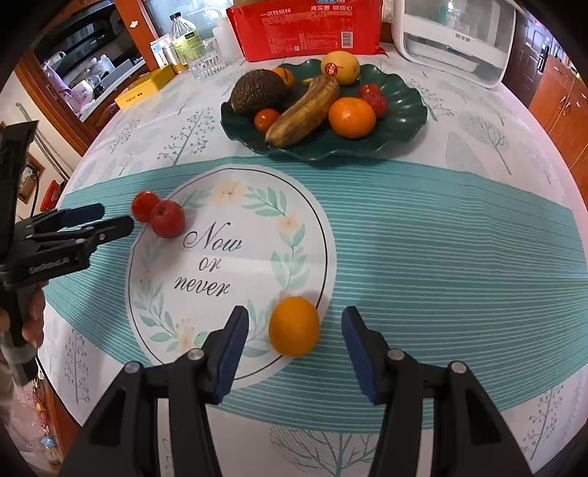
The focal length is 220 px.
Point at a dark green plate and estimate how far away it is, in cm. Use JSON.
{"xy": [404, 121], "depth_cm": 18.5}
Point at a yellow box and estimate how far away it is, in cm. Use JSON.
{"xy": [145, 90], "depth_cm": 37.8}
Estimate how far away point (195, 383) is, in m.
0.059
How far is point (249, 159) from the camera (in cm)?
21.1
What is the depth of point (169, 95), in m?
0.349
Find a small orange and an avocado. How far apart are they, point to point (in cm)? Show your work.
Small orange: pixel (294, 326), depth ≈ 11.9 cm
Avocado: pixel (257, 90), depth ≈ 18.7 cm
Gap across the image ≈ 21.4 cm
Depth gap = 18.7 - 11.9 = 6.8 cm
Total distance = sqrt(gap across the image^2 + depth gap^2) = sqrt(21.4^2 + 6.8^2) = 22.5 cm
